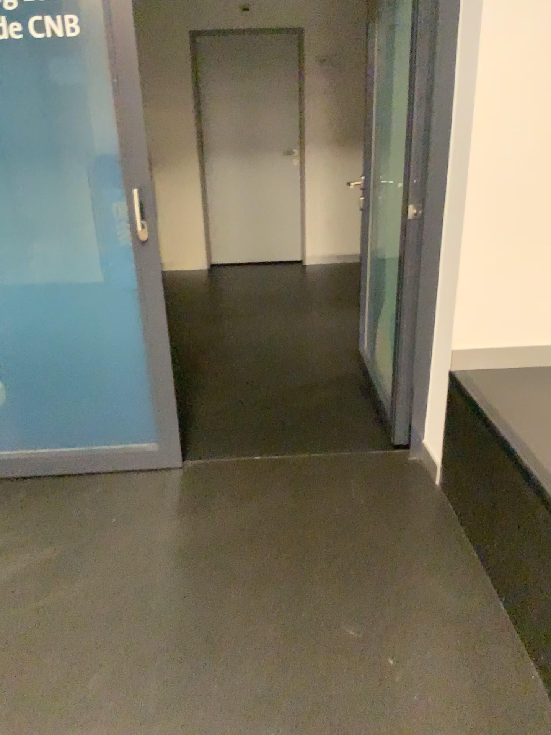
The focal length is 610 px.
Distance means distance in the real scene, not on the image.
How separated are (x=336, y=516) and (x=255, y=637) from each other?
0.60m

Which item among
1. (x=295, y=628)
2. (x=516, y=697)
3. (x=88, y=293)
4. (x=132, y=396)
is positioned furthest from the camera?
(x=132, y=396)

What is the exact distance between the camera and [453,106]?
1895 mm

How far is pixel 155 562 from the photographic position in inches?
79.5

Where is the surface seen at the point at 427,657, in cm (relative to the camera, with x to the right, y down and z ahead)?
(41, 80, 166)

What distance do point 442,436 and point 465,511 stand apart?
0.92ft

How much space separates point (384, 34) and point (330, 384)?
172 centimetres

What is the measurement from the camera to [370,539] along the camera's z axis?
82.6 inches

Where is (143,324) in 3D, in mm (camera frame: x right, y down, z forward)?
(-491, -131, 2305)

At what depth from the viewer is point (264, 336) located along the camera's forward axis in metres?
4.11

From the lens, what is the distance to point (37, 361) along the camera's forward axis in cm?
243

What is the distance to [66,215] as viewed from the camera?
218 centimetres

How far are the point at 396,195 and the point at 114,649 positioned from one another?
7.45ft

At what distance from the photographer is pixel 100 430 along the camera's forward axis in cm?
265

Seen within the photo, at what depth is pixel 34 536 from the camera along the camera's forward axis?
2.17 meters

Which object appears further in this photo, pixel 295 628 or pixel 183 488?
pixel 183 488

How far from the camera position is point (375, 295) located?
3.18 meters

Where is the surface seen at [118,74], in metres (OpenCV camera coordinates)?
(-0.50, -0.90, 1.95)

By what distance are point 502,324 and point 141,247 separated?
130 centimetres

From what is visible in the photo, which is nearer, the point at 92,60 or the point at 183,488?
the point at 92,60

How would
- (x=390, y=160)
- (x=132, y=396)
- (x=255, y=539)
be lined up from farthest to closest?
(x=390, y=160)
(x=132, y=396)
(x=255, y=539)

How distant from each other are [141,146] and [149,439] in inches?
45.3
